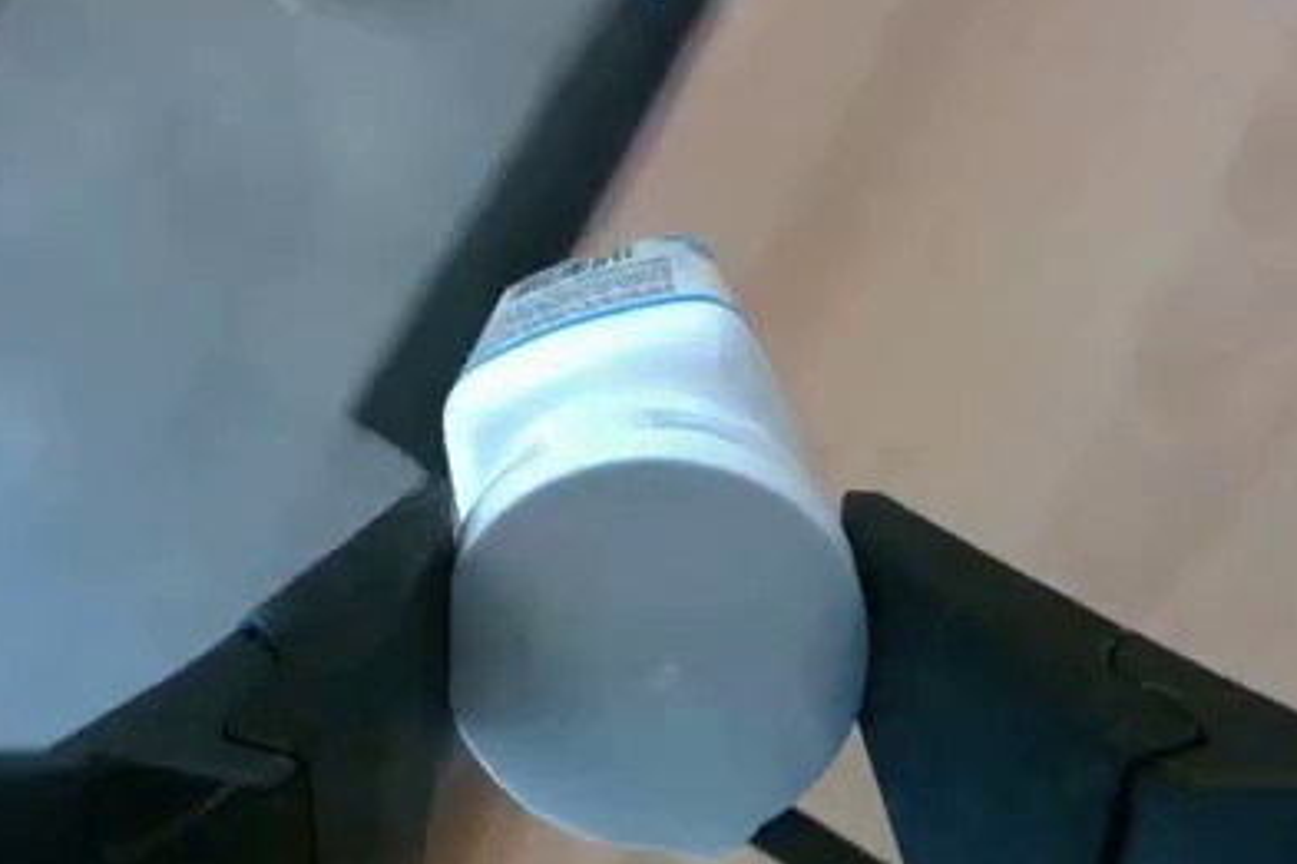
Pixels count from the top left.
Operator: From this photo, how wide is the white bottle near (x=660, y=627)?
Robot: 1.3 in
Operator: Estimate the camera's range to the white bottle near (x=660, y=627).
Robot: 3.7 in
